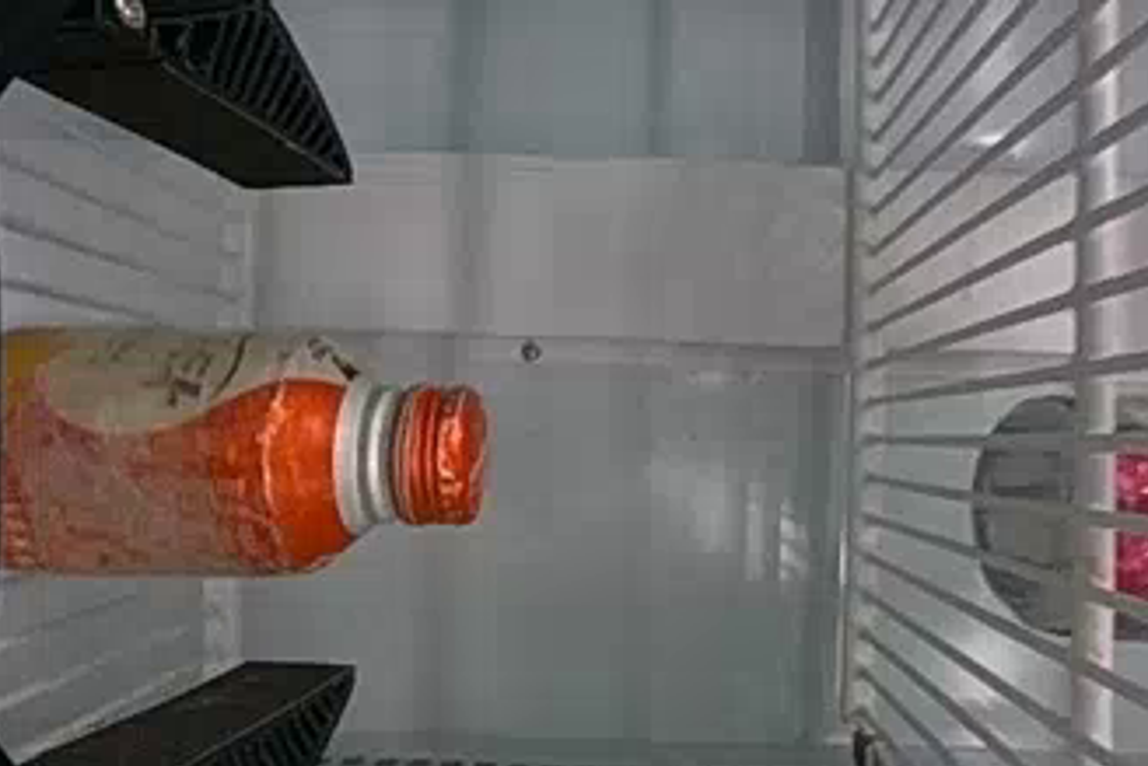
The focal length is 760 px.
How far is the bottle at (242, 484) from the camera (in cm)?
19.2
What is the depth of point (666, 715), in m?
0.351
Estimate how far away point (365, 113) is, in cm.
36.4
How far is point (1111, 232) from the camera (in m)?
0.173
